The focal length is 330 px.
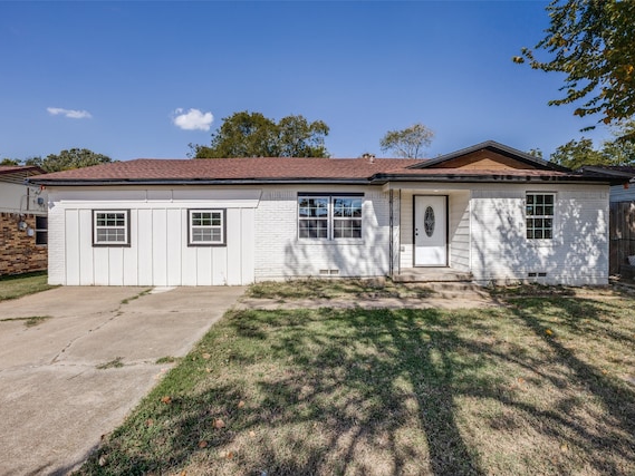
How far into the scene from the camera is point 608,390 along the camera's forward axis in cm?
333

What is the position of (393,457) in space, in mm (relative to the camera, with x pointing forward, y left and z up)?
(2376, -555, -1606)

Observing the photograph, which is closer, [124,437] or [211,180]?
[124,437]

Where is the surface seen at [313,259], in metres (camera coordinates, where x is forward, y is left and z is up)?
(9.82, 0.13, -0.64)

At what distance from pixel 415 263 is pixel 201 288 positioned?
21.2ft

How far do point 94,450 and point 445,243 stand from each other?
9694mm

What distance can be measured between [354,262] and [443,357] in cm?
573

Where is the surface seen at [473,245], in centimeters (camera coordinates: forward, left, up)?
(917, -441, -22)

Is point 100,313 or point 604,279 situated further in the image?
point 604,279

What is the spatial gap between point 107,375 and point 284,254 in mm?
6293

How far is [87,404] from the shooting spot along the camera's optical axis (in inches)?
123

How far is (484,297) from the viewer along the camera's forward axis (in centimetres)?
790

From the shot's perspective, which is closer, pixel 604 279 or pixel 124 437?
pixel 124 437

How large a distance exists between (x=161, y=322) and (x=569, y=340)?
21.8 feet

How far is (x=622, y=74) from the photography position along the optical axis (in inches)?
270

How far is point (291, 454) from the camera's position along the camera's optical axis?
240cm

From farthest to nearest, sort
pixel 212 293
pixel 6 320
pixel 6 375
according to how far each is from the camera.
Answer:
pixel 212 293
pixel 6 320
pixel 6 375

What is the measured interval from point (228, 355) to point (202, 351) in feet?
1.31

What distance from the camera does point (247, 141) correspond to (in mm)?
30004

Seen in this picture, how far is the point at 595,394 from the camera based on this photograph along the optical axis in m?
3.27

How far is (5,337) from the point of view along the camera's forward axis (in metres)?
5.16

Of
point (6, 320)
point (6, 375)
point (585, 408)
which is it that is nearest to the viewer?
point (585, 408)

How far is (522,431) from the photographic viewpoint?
2.68m
